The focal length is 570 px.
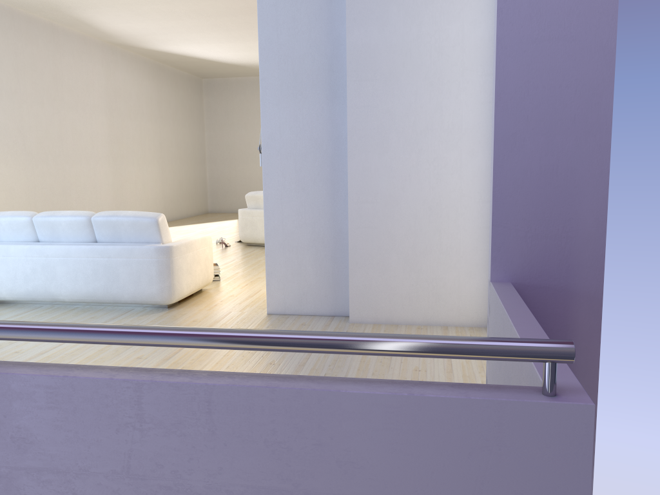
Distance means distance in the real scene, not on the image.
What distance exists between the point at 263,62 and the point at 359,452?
3878mm

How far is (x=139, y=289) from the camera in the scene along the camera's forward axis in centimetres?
495

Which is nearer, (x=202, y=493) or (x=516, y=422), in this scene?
(x=516, y=422)

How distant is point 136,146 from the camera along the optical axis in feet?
38.8

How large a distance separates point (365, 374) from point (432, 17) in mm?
2528

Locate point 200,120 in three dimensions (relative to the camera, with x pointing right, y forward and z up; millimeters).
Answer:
(-3428, 15086, 3343)

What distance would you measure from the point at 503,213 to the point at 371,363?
1.70 m

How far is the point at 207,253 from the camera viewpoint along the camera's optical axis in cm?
563

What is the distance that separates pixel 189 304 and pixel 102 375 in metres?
4.01

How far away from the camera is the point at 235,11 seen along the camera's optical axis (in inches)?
344

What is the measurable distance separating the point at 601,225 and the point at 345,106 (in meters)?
2.71

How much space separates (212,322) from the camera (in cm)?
456

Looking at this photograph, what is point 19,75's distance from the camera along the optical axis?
8438 millimetres

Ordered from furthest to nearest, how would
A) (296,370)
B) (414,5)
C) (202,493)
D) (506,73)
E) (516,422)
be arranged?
1. (414,5)
2. (296,370)
3. (506,73)
4. (202,493)
5. (516,422)

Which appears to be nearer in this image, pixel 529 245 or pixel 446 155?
pixel 529 245

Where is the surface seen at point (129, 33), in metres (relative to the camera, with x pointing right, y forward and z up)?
(-3.50, 10.00, 3.75)

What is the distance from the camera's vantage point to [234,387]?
1.18 metres

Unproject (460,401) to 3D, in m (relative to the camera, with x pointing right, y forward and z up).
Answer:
(0.25, 1.11, -0.30)

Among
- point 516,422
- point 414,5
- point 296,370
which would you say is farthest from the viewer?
point 414,5

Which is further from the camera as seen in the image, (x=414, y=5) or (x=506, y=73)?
(x=414, y=5)

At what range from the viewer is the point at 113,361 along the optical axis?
3678 mm

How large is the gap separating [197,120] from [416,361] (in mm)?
12686

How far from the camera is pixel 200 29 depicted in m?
9.85
